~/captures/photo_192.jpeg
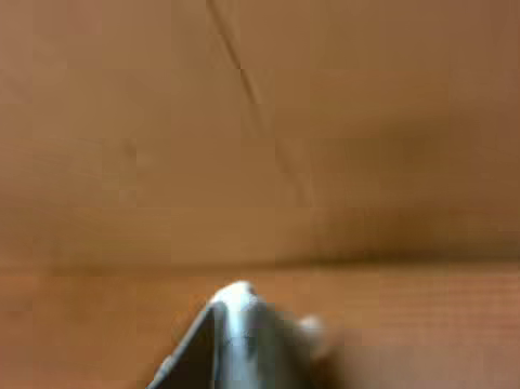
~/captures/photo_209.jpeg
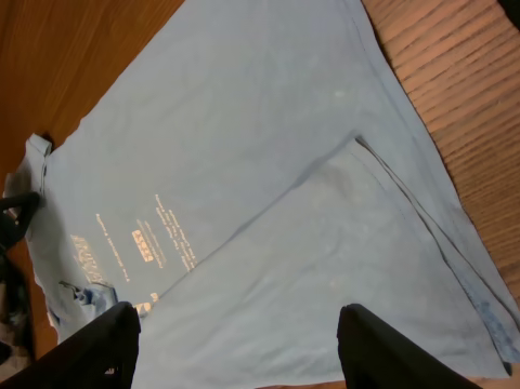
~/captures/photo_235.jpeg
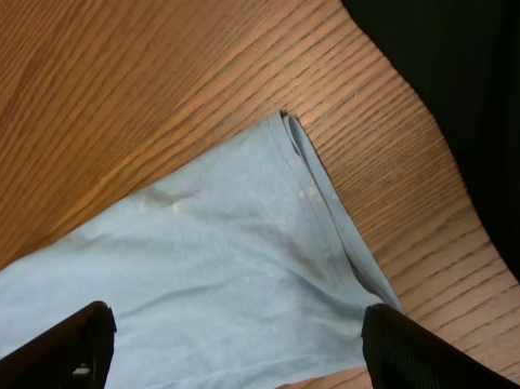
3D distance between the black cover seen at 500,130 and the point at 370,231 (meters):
0.091
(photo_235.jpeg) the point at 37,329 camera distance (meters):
0.328
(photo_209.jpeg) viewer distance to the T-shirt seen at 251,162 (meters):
0.306
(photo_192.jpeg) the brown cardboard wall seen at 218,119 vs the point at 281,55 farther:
brown cardboard wall seen at 218,119
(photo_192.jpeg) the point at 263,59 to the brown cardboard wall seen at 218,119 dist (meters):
0.051
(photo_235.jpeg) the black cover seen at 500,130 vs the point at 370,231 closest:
black cover seen at 500,130
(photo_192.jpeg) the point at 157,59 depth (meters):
0.183
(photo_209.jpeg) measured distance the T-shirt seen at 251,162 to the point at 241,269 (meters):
0.104
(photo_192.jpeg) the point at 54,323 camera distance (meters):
0.441
